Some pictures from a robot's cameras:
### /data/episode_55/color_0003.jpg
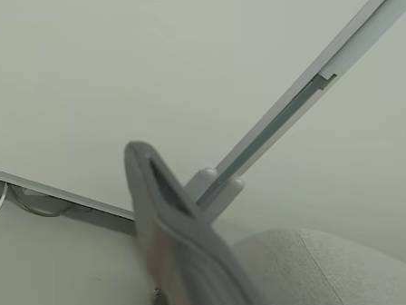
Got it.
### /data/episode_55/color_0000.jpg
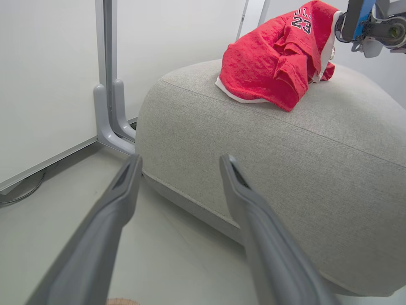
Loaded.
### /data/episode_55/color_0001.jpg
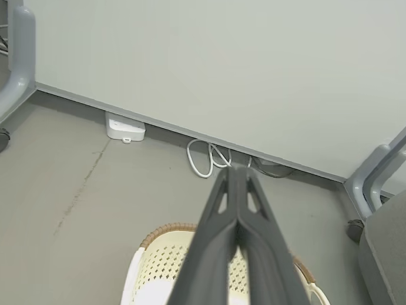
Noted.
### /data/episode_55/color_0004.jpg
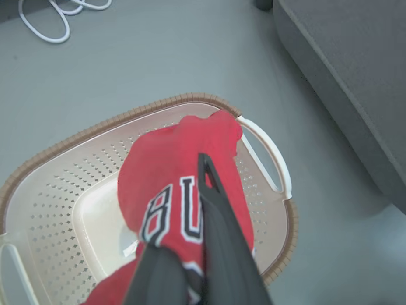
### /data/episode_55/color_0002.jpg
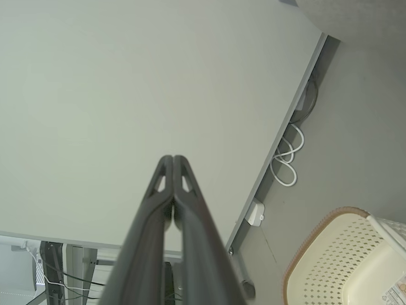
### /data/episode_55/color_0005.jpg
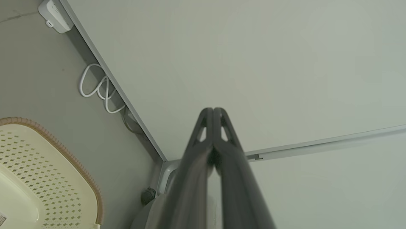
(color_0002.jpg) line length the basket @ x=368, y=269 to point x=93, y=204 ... 78.4 centimeters
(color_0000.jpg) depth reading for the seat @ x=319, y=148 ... 30.2 centimeters
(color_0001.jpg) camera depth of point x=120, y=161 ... 73.8 centimeters
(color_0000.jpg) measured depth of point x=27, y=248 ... 40.0 centimeters
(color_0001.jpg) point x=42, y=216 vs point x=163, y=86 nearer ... Point x=42, y=216
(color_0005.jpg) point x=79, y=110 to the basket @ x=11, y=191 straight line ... 28.2 centimeters
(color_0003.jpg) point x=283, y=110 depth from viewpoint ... 88.9 centimeters
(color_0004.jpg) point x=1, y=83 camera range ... 36.4 centimeters
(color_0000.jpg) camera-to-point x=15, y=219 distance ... 44.2 centimeters
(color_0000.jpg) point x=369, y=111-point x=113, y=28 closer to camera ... Point x=369, y=111
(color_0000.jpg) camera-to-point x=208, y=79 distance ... 39.4 centimeters
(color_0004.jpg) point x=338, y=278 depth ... 39.3 centimeters
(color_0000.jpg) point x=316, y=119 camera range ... 32.0 centimeters
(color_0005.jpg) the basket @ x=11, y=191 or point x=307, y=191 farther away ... Point x=307, y=191
